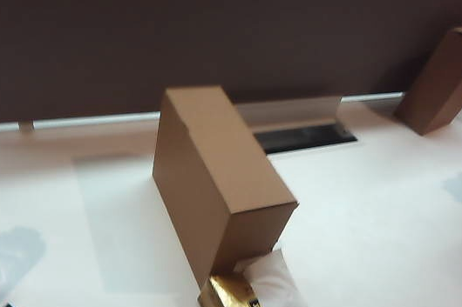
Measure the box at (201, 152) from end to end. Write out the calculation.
True size ≈ 25.8 cm
Edges: (169, 89), (253, 255)
Size in the image = √((253 - 169)² + (255 - 89)²) = 186 px
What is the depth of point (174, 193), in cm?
58.7
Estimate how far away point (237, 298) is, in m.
0.480
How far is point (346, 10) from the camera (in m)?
0.780
